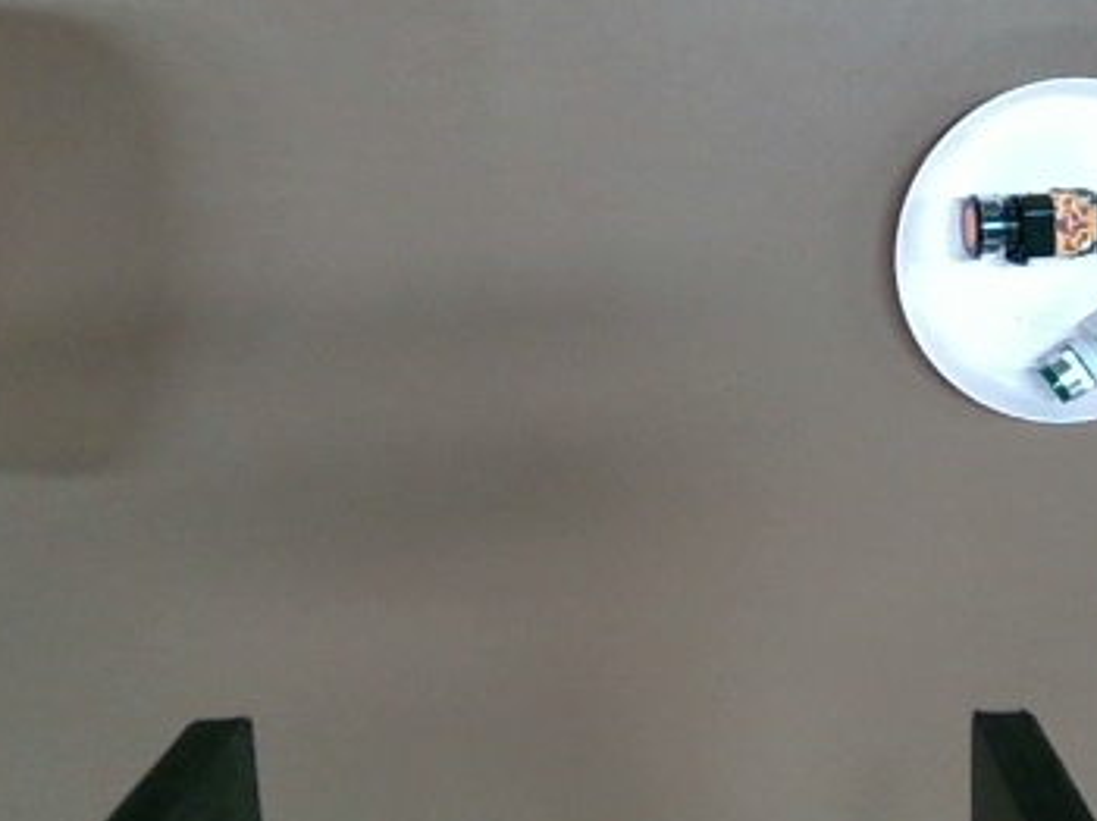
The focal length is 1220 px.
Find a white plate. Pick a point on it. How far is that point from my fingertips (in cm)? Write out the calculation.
Where the fingertips would meet: pixel (613, 737), depth: about 16.4 cm
White plate: pixel (988, 321), depth: about 66.0 cm
Ahead = object depth - fingertip depth = 66.0 - 16.4 = 49.6 cm
Right of the fingertips: about 17.1 cm
Down from the fingertips: about -4.6 cm
Distance = sqrt(ahead^2 + right^2 + down^2) = sqrt(49.6^2 + 17.1^2 + (-4.6)^2) = 52.7 cm
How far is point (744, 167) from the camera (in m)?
0.654
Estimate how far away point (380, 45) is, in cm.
64.4
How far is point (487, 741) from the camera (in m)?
0.707
